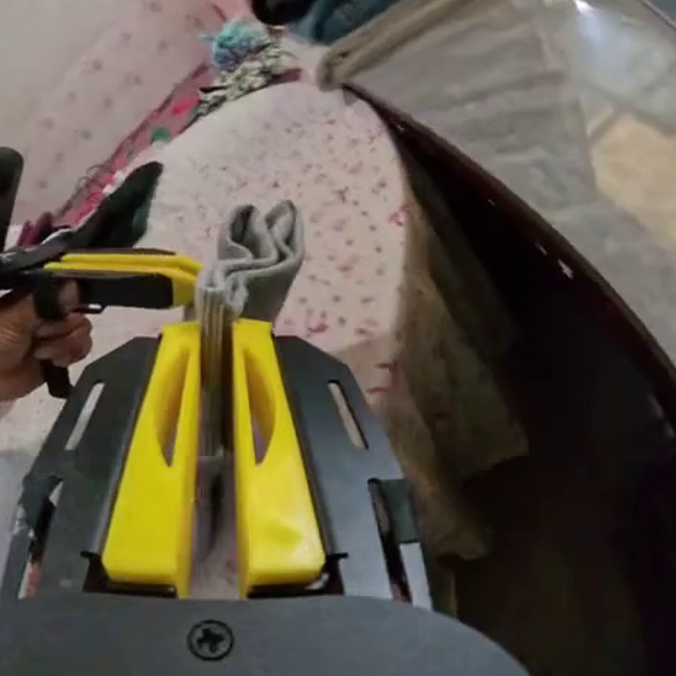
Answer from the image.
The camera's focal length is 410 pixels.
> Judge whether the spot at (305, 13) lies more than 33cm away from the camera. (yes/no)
Yes
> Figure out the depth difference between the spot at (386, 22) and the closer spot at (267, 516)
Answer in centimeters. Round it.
44
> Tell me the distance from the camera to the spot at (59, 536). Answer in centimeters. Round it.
5
